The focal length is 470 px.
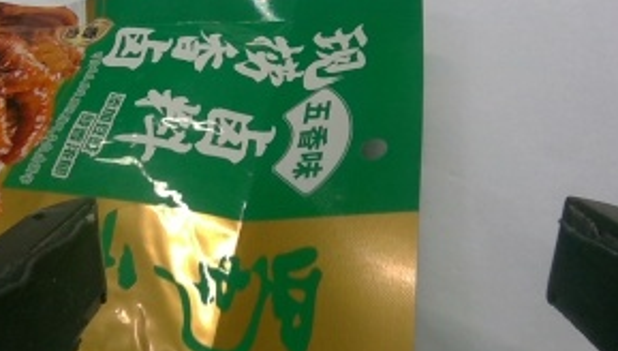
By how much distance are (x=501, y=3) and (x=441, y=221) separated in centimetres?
11.8

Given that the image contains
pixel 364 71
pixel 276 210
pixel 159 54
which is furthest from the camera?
pixel 159 54

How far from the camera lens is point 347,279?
0.123 meters

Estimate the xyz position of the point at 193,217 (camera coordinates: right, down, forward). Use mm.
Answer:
(-37, 13, 146)

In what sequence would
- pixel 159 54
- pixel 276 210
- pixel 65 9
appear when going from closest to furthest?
pixel 276 210, pixel 159 54, pixel 65 9

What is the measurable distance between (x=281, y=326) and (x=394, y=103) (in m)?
0.078

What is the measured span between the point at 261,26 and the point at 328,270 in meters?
0.113

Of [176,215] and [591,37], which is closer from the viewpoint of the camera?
[176,215]

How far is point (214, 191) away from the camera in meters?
0.151

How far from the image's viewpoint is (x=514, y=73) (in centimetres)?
19.2

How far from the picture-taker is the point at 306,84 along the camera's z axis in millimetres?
170

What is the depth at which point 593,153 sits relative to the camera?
17.0cm

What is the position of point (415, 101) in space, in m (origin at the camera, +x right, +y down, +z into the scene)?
(0.034, -0.023, 0.150)

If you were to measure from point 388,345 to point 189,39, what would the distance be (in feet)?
0.467

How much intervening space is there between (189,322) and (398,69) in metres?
0.105

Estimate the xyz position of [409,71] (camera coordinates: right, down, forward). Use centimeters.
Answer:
(3.3, -3.5, 15.8)

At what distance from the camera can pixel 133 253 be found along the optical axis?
0.460 ft

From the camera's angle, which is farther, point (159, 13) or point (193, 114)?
point (159, 13)

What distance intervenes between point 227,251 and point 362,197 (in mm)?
44

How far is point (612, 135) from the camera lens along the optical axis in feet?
0.569

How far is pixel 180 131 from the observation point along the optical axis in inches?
6.47

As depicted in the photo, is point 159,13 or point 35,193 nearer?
point 35,193

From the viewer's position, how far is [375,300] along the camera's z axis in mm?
117
